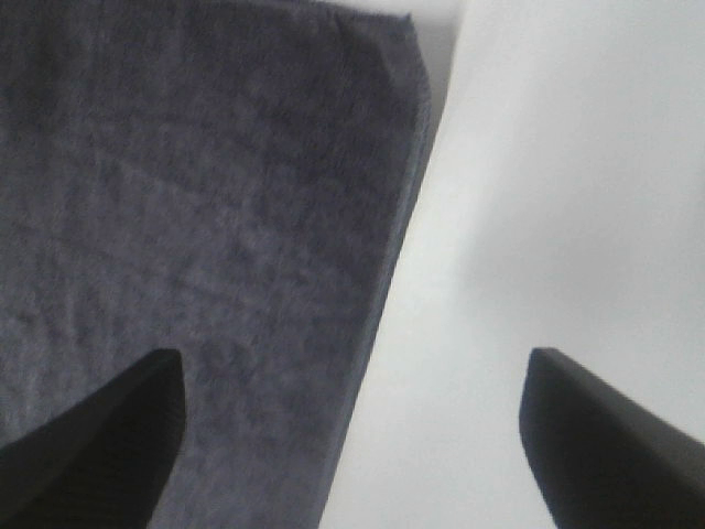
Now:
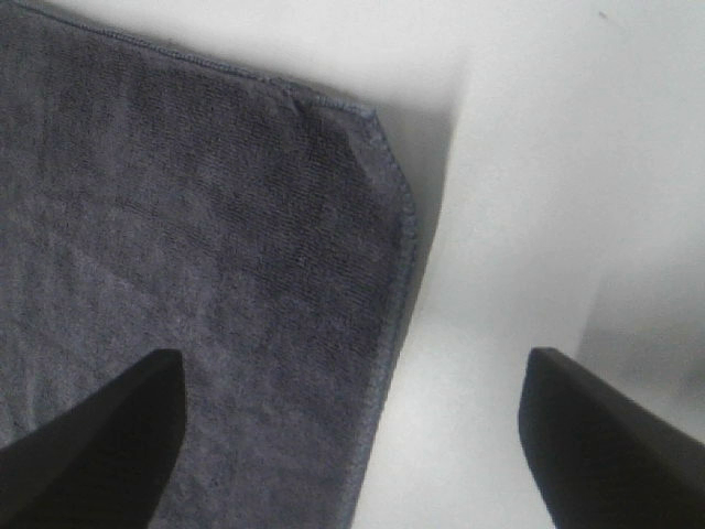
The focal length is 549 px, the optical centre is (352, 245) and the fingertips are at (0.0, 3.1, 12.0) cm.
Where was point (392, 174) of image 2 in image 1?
[415, 68]
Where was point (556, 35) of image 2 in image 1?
out of view
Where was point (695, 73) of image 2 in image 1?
out of view
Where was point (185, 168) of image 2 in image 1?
[234, 84]
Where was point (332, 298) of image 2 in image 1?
[360, 176]
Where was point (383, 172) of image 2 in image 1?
[408, 68]
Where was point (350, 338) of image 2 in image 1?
[375, 205]
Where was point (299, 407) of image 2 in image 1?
[331, 265]
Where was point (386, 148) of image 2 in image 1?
[414, 44]
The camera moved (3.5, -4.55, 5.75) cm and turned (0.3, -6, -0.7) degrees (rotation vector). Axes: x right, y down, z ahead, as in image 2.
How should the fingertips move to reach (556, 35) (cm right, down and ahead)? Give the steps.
In image 1: out of view, so can't triangulate
Depth by eye ~ 13.7 cm
Right of the camera = (x - centre x) * depth / focal length = (556 - 352) * 13.7 / 549 = 5.1 cm
Down from the camera = (y - centre y) * depth / focal length = (35 - 245) * 13.7 / 549 = -5.2 cm
Offset = (right, down, depth) - fingertips = (5.1, -5.2, 13.7) - (0.0, 3.1, 12.0) = (5.1, -8.3, 1.7) cm
Would closing now pinch that exact spot? no
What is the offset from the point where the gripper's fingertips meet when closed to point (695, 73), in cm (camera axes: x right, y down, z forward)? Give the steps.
In image 1: out of view, so can't triangulate
Depth by eye ~ 12.3 cm
Right of the camera = (x - centre x) * depth / focal length = (695 - 352) * 12.3 / 549 = 7.7 cm
Down from the camera = (y - centre y) * depth / focal length = (73 - 245) * 12.3 / 549 = -3.9 cm
Offset = (right, down, depth) - fingertips = (7.7, -3.9, 12.3) - (0.0, 3.1, 12.0) = (7.7, -7.0, 0.3) cm
Would closing now pinch that exact spot? no
